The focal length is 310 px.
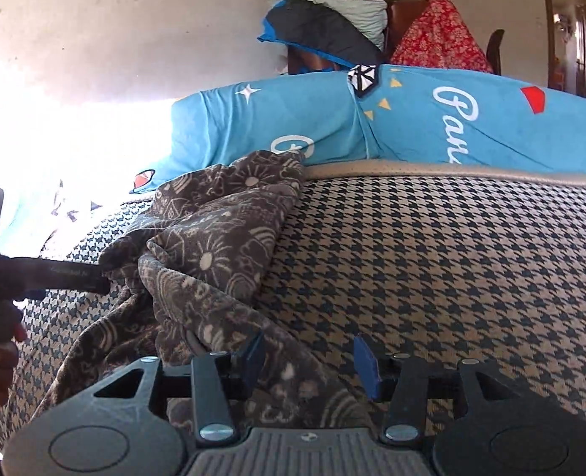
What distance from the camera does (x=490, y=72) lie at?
95.9 cm

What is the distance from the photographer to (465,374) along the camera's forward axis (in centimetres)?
7.2

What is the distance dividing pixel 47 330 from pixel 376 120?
574 millimetres

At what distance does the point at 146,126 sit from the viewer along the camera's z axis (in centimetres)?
57.2

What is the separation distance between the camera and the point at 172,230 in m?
0.327

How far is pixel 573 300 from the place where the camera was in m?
0.225

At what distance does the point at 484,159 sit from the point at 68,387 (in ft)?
2.141

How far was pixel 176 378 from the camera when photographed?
81mm

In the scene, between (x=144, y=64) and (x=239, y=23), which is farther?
(x=239, y=23)

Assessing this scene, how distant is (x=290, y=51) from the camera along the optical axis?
1336 mm

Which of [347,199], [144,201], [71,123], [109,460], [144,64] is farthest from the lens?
[144,64]

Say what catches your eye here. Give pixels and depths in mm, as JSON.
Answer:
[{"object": "cushion", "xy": [454, 268], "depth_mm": 296}, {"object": "bolster", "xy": [433, 116], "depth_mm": 463}, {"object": "garment", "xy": [222, 243], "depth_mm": 281}]

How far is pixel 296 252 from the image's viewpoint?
0.359 metres

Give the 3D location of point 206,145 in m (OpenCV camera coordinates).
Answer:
(-0.162, -0.174, 0.557)

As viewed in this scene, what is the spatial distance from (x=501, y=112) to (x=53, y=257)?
0.827 m

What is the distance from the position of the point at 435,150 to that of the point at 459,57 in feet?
2.892

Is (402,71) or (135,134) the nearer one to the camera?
(402,71)

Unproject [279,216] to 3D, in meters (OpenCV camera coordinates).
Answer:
(-0.015, -0.024, 0.351)
